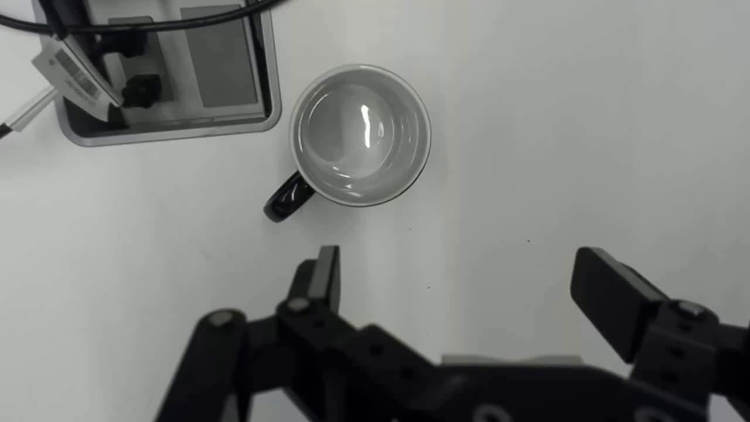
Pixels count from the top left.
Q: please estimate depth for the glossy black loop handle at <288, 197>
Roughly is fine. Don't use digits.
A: twenty-six centimetres
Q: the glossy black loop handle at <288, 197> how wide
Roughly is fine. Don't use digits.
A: two centimetres
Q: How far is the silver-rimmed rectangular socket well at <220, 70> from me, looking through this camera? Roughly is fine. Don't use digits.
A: thirty-three centimetres
